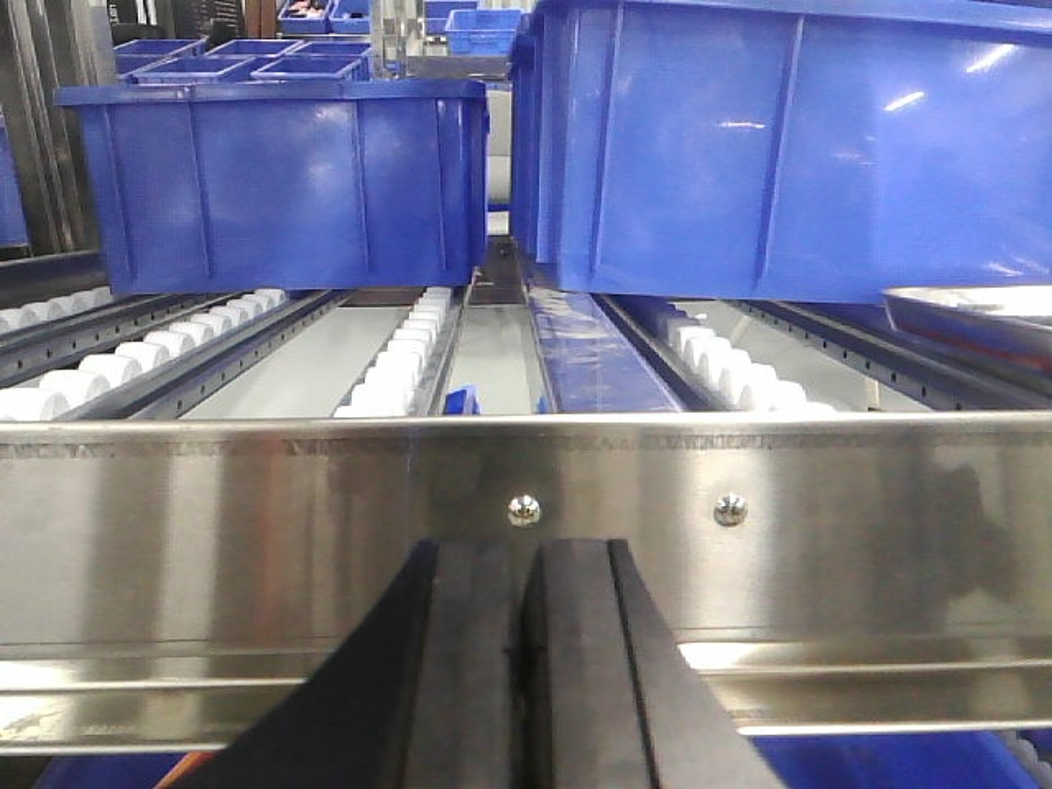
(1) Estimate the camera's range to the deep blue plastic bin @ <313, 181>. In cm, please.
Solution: about 69.0 centimeters
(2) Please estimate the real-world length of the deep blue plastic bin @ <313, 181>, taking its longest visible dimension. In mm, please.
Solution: about 335 millimeters
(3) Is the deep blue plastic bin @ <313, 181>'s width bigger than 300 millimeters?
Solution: no
